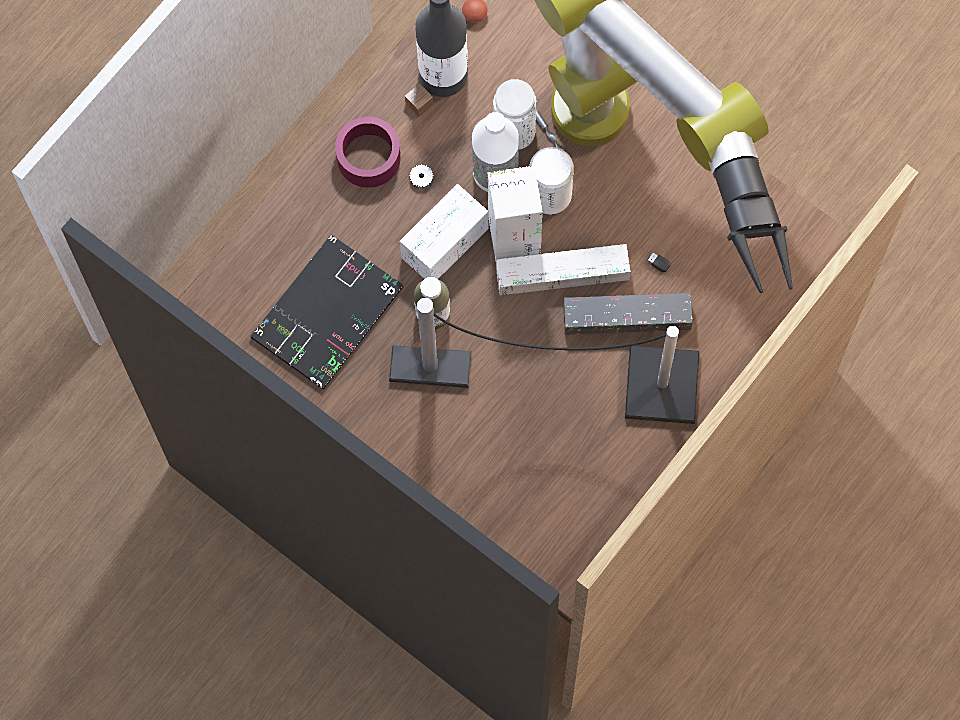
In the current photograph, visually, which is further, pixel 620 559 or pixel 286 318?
pixel 286 318

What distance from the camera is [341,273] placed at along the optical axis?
13.800 ft

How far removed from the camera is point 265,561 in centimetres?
476.2

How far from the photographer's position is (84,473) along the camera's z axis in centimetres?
480.9

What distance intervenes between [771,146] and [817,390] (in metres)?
0.488

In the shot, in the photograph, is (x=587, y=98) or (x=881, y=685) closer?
(x=587, y=98)

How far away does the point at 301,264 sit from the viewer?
422.3 cm

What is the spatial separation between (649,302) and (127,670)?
1183mm

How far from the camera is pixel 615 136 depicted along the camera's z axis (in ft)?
14.009

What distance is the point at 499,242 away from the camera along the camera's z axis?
4137 mm

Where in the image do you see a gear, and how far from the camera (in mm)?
(421, 181), 4246 mm

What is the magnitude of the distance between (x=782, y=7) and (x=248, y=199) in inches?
40.58

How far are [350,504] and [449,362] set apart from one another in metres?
0.376

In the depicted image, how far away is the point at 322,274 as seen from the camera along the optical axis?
420.6 centimetres

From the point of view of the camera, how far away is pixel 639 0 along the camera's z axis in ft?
16.588

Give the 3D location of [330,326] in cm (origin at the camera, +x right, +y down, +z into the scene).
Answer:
(-22.5, -5.0, 418.2)

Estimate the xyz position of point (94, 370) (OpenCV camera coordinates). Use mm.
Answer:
(-675, 18, 4862)

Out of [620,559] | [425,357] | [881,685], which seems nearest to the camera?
[620,559]
